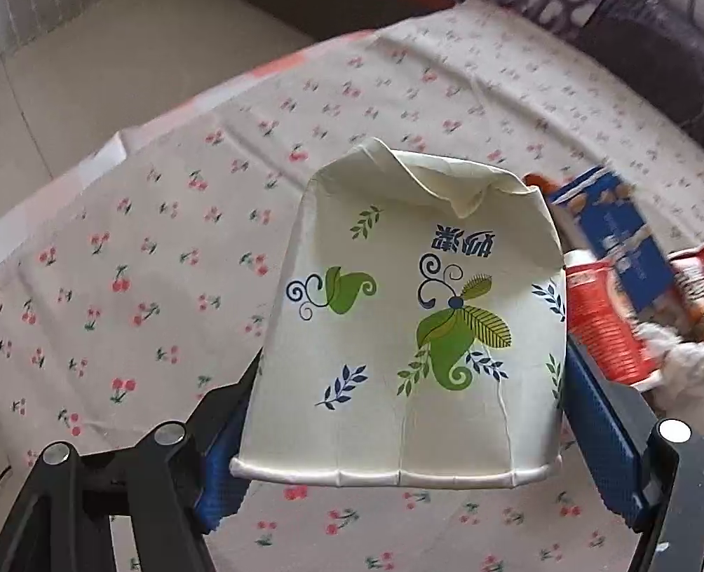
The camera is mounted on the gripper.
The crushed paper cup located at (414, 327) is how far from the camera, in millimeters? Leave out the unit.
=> 93
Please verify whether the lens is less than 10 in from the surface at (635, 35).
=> no
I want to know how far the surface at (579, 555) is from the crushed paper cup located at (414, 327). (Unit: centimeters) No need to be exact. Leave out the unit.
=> 21
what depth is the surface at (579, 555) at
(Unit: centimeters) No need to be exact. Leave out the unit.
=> 19
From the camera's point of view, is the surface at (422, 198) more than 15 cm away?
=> no
